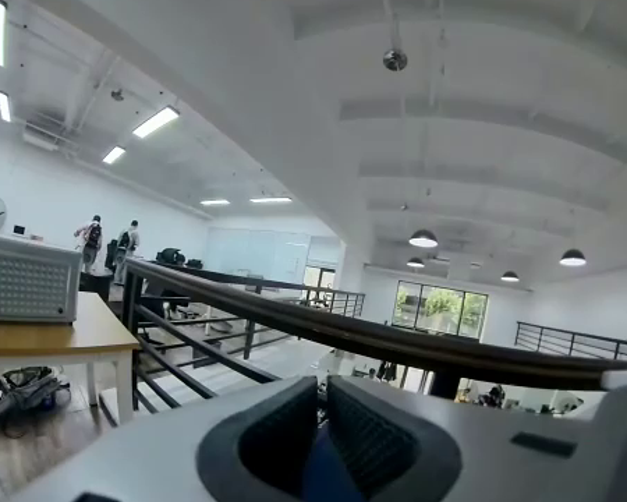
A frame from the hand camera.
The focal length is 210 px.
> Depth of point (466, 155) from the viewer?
2.89 meters
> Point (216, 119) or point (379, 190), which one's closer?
Point (216, 119)
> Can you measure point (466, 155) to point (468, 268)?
3.62 meters
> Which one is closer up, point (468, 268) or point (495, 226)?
Point (495, 226)
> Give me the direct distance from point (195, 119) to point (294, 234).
3.13 meters
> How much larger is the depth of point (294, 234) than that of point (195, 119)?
2.18 meters
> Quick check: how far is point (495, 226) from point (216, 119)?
5.69 meters
